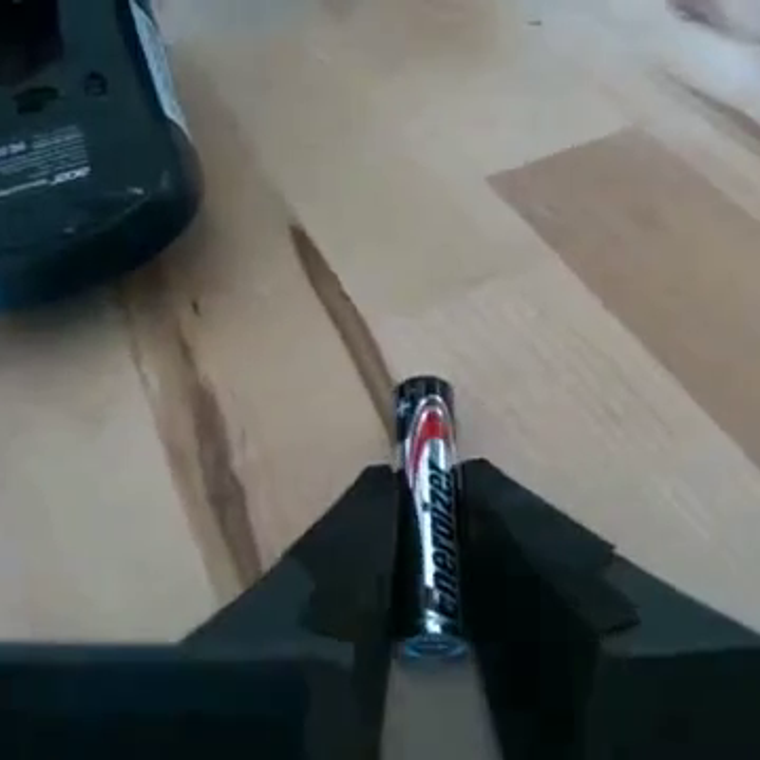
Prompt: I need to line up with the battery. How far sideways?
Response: 0.3 centimeters to the left

